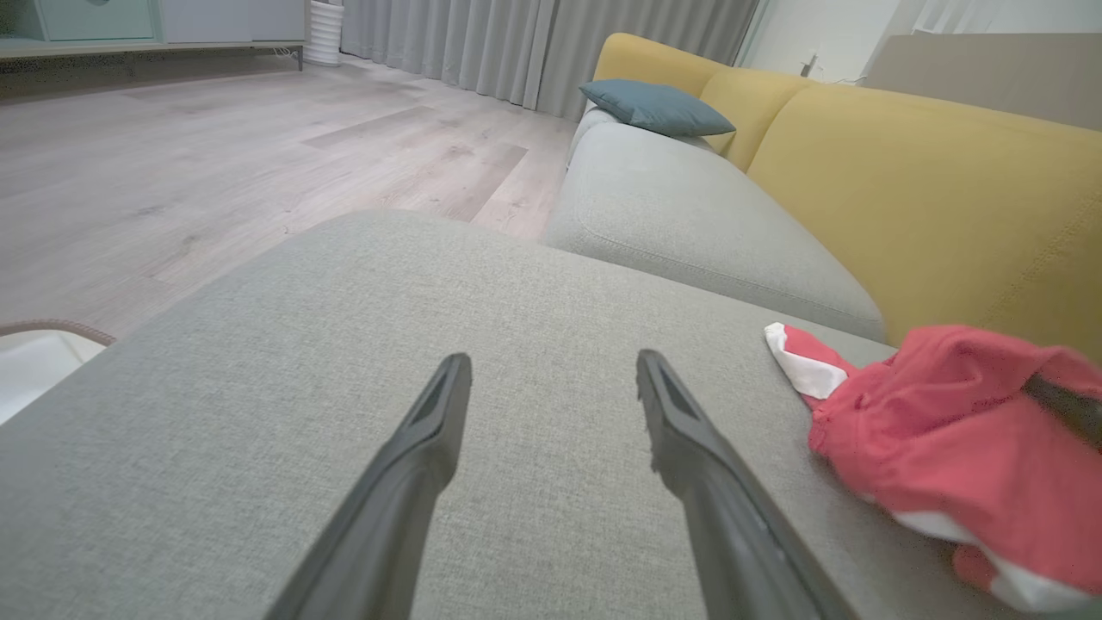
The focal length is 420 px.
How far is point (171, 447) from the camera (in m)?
0.18
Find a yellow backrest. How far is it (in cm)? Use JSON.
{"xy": [943, 190], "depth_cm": 67.7}
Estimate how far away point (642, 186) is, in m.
0.78
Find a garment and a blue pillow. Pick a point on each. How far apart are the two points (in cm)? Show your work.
Garment: pixel (943, 444), depth ≈ 19.8 cm
Blue pillow: pixel (652, 106), depth ≈ 154.5 cm
Offset in the image plane ≈ 90.1 cm
Depth offset = 154.5 - 19.8 = 134.7 cm
Straight-line distance = sqrt(offset in the image plane^2 + depth offset^2) = sqrt(90.1^2 + 134.7^2) = 162.1 cm
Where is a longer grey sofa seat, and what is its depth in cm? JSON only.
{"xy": [185, 459], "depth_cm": 18.2}
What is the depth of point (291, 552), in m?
0.16
